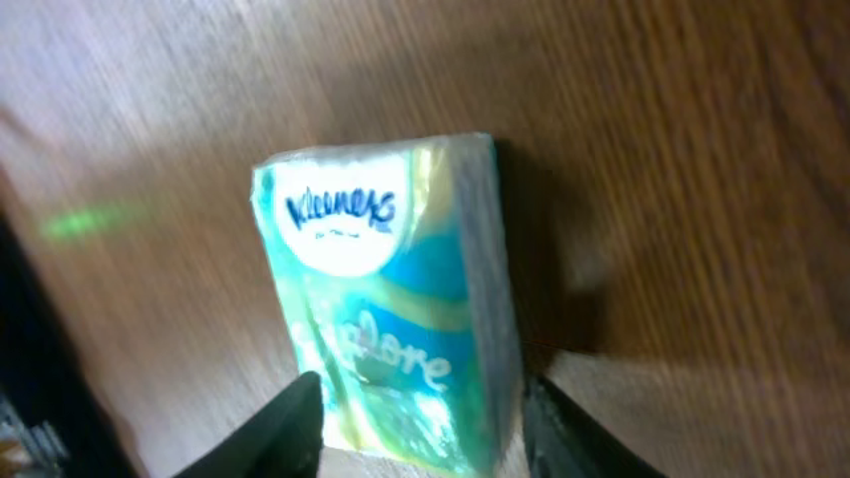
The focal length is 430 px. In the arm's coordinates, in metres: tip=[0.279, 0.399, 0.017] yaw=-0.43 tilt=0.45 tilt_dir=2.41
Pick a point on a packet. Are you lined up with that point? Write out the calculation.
Packet: at (379, 218)
Spot straight below the gripper: (420, 395)
Gap right in the picture ≈ -0.005 m
Gap up in the picture ≈ 0.042 m
Picture right, in the arm's axes = (cos(yaw), sin(yaw)) = (cos(-0.43), sin(-0.43)) = (0.909, -0.417)
Picture up, in the arm's axes = (-sin(yaw), cos(yaw)) = (0.417, 0.909)
Move = gap right · picture right + gap up · picture up = -0.005 · (0.909, -0.417) + 0.042 · (0.417, 0.909) = (0.013, 0.040) m
Goal = tip + move = (0.279, 0.399) + (0.013, 0.040) = (0.292, 0.439) m
Length of the move = √(0.013² + 0.040²) = 0.042 m
Lined up (within 0.02 m)? 0.042 ≥ 0.02, so no
